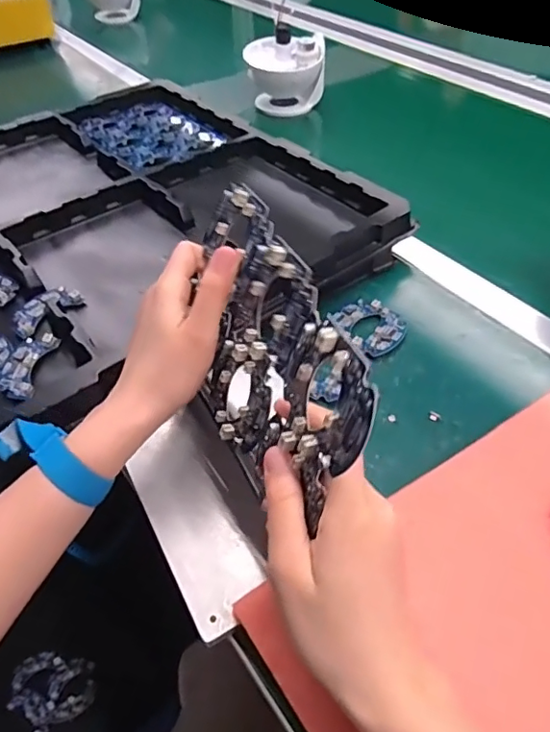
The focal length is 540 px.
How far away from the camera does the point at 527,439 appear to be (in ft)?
1.288

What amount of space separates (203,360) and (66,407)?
4.92 inches

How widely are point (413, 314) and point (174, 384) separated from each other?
26.8 cm

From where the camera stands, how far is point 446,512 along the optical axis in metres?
0.348

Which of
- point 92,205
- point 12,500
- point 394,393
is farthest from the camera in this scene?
point 92,205

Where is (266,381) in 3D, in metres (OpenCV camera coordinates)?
(-0.005, 0.009, 0.303)

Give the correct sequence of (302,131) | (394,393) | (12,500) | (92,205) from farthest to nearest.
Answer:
(302,131) > (92,205) > (394,393) > (12,500)

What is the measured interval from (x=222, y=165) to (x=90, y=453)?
1.477 ft

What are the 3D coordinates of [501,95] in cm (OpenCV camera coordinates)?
(40.0, -47.8, 94.8)

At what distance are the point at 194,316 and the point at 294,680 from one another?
0.214 m

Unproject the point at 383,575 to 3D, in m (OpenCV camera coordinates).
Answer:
(0.049, 0.095, 0.243)

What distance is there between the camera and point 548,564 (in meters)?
0.328

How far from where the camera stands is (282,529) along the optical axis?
0.255 m

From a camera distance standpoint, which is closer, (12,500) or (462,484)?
(12,500)

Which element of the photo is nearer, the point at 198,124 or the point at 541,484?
the point at 541,484

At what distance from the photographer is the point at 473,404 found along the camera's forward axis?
0.430m

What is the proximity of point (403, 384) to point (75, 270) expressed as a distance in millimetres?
371

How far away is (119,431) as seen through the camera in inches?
13.02

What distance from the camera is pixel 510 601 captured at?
1.022 ft

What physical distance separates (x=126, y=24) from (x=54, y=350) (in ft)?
3.666

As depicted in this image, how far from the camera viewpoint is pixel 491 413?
1.386 feet

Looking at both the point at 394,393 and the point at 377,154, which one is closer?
the point at 394,393

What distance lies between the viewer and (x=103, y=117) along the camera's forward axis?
29.57 inches
